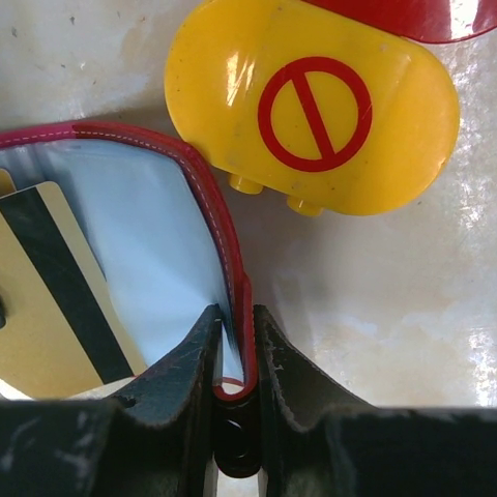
remaining gripper advance to the red sign @ (x=291, y=72)? Tell me briefly. The red sign @ (x=291, y=72) is 1.1 cm ahead.
left or right for the red sign @ (x=291, y=72)
Tell me briefly. Going by the photo, right.
